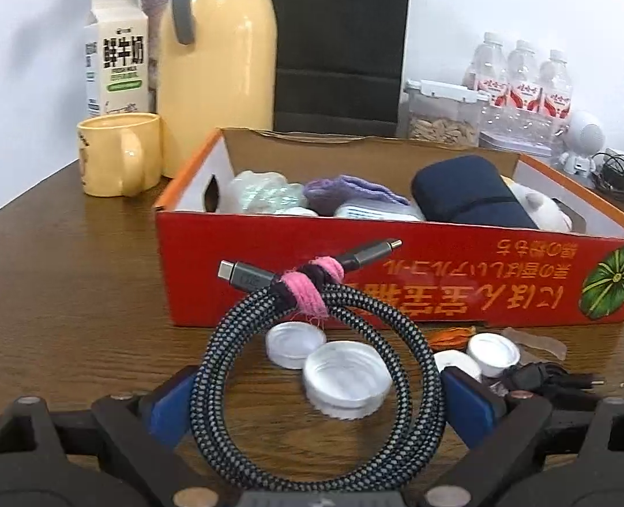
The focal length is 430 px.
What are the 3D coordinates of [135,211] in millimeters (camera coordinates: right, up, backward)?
(-169, 41, -388)

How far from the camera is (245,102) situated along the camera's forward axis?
450mm

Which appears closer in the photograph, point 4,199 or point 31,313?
point 31,313

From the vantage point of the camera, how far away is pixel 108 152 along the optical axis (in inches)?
15.59

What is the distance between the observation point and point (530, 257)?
22.6cm

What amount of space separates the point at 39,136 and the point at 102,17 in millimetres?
360

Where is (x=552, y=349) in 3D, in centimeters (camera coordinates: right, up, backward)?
(14.7, -5.8, -23.0)

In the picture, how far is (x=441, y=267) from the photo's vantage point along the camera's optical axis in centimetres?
22.5

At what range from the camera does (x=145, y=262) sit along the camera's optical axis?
302mm

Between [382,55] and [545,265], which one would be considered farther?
[382,55]

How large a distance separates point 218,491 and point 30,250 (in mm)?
335

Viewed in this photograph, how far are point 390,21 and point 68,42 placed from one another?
55.3cm

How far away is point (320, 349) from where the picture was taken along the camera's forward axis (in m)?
0.204

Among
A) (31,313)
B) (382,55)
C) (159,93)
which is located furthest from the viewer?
(382,55)

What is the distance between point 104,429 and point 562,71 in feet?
2.567

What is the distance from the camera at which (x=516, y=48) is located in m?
0.606

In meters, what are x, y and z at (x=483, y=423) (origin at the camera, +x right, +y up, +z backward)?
(0.047, -0.046, -0.105)

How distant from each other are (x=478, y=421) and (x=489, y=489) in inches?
2.06

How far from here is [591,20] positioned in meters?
0.575

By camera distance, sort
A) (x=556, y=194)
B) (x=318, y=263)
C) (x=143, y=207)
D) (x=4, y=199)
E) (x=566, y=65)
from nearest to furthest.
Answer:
(x=318, y=263) < (x=556, y=194) < (x=143, y=207) < (x=566, y=65) < (x=4, y=199)

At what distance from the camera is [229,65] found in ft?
1.381

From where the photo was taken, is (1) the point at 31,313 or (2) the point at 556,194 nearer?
(1) the point at 31,313

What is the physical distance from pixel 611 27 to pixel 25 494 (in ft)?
3.030
